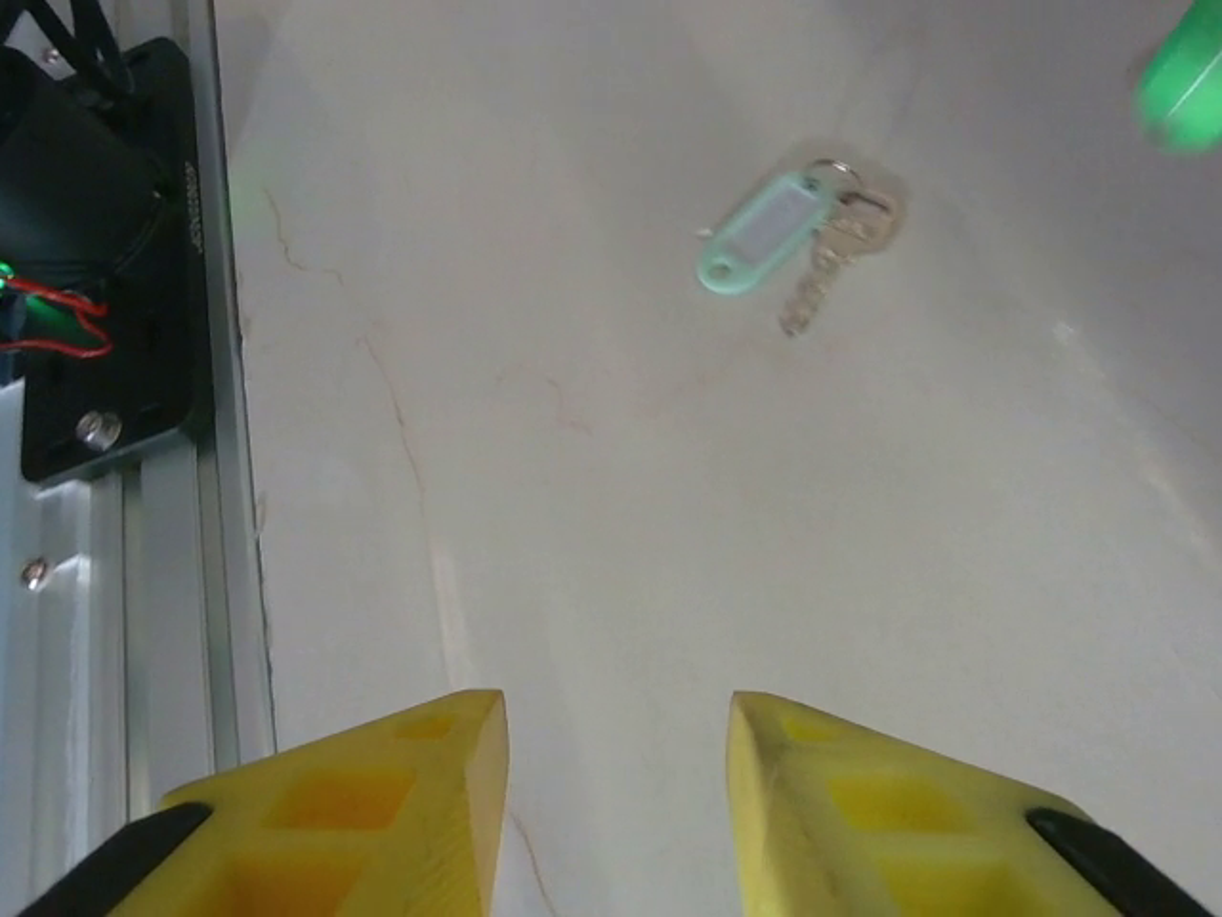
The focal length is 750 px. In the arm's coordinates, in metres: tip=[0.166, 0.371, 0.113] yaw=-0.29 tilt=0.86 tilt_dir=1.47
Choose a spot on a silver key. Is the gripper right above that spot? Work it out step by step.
Silver key: at (863, 224)
Spot straight below the gripper: (698, 739)
Offset right in the picture ≈ 0.054 m
Offset up in the picture ≈ 0.144 m
Picture right, in the arm's axes = (cos(yaw), sin(yaw)) = (cos(-0.29), sin(-0.29)) = (0.958, -0.286)
Picture up, in the arm's axes = (-sin(yaw), cos(yaw)) = (0.286, 0.958)
Move = offset right * picture right + offset up * picture up = 0.054 * (0.958, -0.286) + 0.144 * (0.286, 0.958) = (0.093, 0.123) m
Goal = tip + move = (0.166, 0.371) + (0.093, 0.123) = (0.259, 0.494) m
Length of the move = sqrt(0.093^2 + 0.123^2) = 0.154 m
Lined up (within 0.02 m)? 0.154 >= 0.02, so no
